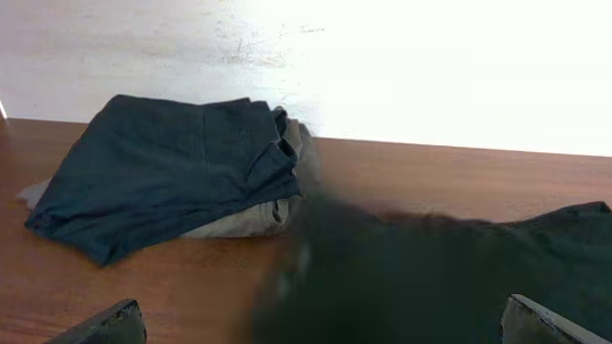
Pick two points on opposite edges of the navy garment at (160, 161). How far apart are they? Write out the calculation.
Physical span ≈ 30.4 cm
Opposite edges: (36, 207), (285, 116)
Span in pixels = √((285 - 36)² + (207 - 116)²) = 265 px
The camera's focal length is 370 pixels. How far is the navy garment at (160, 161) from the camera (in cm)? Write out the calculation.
Distance from the camera = focal length · physical span / span in pixels = 370 · 30.4 / 265 = 42.4 cm
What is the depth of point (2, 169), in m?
0.474
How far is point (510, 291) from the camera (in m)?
0.335
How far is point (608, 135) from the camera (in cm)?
60.9
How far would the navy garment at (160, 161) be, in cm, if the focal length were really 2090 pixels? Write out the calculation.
Distance from the camera = focal length · physical span / span in pixels = 2090 · 30.4 / 265 = 239.8 cm
